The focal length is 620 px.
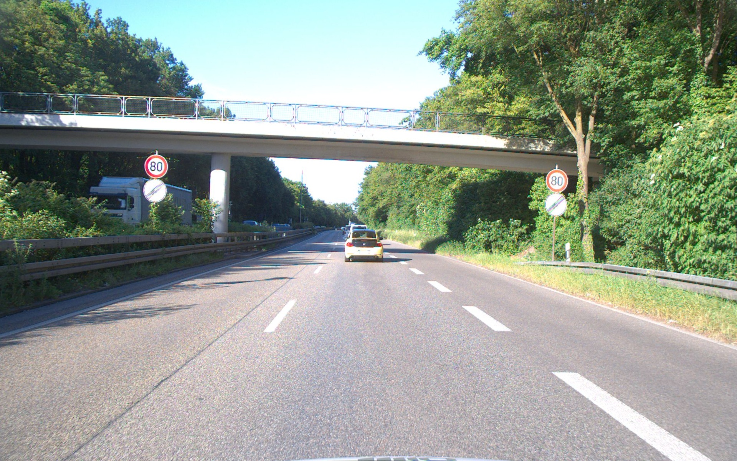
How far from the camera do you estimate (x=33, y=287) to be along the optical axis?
39.5 feet

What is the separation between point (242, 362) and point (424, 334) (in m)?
3.12

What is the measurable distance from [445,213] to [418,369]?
39.8 meters

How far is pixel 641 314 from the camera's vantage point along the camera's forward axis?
39.5 feet

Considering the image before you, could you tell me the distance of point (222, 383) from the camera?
6239mm

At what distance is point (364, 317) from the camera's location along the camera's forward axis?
11.1 metres

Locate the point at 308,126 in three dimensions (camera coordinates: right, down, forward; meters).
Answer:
(-3.25, -4.70, 30.65)

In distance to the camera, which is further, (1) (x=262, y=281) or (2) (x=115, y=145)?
(2) (x=115, y=145)

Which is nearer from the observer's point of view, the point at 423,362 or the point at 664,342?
the point at 423,362

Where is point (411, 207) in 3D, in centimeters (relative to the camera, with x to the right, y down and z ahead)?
(469, -232, 7829)

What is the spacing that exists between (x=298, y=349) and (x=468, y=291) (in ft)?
28.2

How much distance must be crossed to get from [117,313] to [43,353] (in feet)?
11.4

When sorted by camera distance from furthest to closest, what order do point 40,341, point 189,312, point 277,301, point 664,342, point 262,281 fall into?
point 262,281, point 277,301, point 189,312, point 664,342, point 40,341

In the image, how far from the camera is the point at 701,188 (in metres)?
13.9

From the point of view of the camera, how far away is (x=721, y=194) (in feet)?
42.2

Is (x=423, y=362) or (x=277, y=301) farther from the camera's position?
(x=277, y=301)

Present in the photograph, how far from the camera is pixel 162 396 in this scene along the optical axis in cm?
570

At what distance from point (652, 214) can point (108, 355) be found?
45.2ft

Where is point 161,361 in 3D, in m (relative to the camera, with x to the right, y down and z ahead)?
(-2.49, 1.49, 7.21)

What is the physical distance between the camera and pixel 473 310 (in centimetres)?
1223

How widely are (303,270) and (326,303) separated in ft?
32.6

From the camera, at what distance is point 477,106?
163 feet

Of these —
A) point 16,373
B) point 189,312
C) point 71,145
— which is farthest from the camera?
point 71,145
